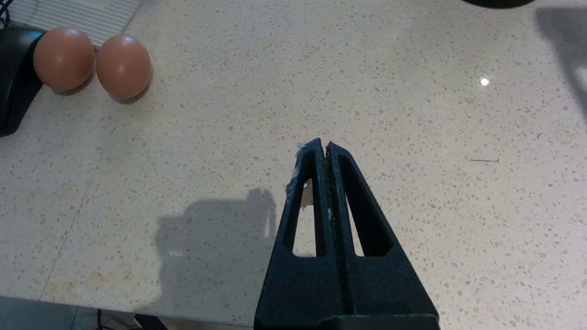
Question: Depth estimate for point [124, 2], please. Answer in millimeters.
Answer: 357

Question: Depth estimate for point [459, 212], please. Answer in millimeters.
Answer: 281

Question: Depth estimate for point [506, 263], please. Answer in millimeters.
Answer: 266

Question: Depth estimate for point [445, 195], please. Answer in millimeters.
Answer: 286

